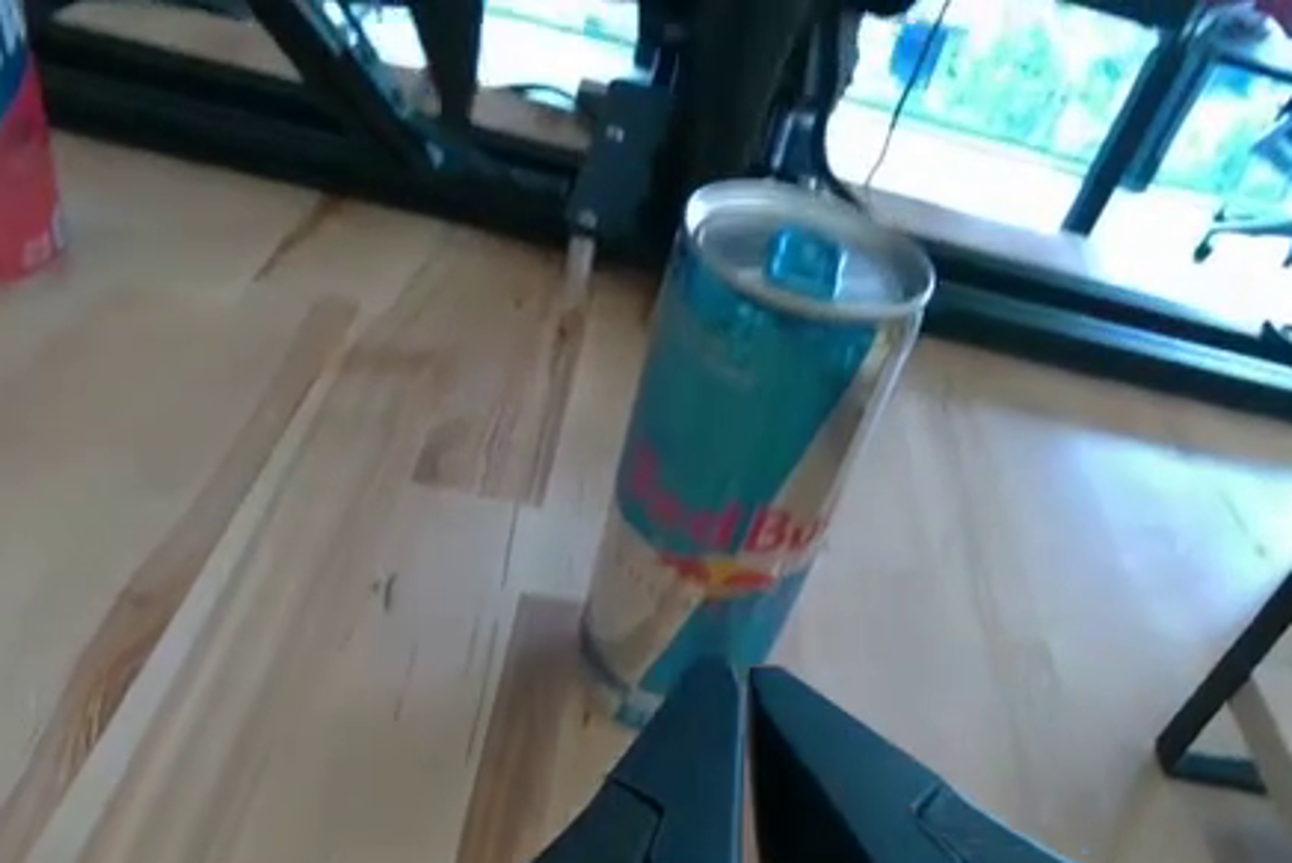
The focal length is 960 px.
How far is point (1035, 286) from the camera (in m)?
0.498
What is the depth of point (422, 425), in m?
0.335
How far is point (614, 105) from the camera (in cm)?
50.7
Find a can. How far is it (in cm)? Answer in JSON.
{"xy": [795, 286], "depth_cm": 18.1}
